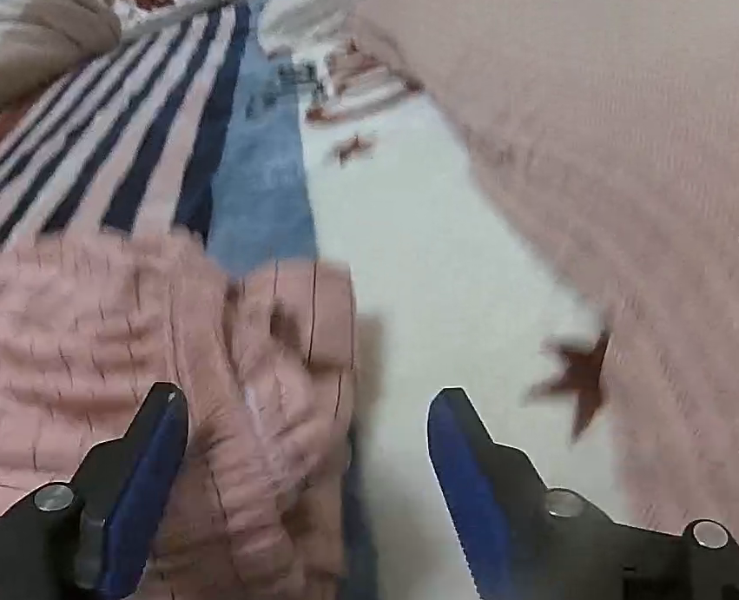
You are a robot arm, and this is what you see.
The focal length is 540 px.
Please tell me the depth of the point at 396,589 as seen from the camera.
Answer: 5.6 inches
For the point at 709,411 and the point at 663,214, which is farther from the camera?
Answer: The point at 663,214
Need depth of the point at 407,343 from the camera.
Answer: 8.6 inches
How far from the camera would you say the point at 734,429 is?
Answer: 4.7 inches
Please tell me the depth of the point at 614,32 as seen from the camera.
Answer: 9.9 inches
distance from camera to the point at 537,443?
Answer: 6.7 inches
